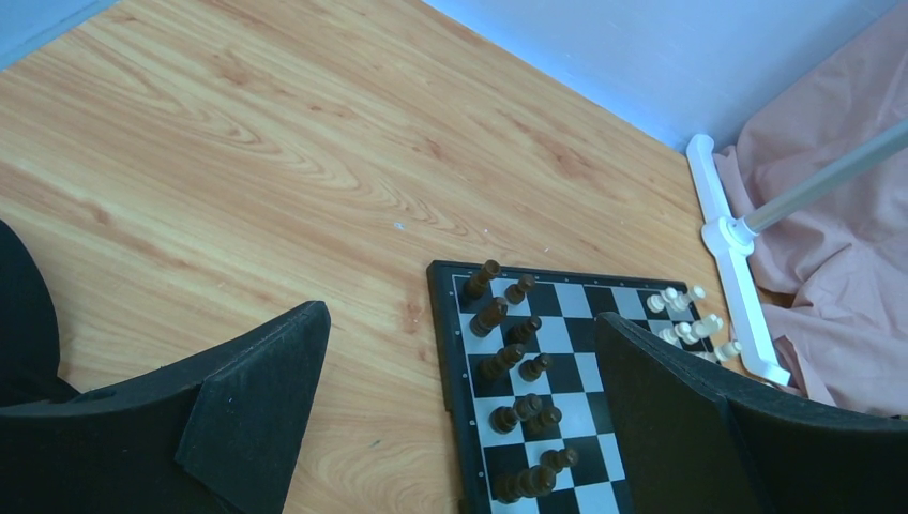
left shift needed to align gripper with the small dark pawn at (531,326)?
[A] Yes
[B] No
B
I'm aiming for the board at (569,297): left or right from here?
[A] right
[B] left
A
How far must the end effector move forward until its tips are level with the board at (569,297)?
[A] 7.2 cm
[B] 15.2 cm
B
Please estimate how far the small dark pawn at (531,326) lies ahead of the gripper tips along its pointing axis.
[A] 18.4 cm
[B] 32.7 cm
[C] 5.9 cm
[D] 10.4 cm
D
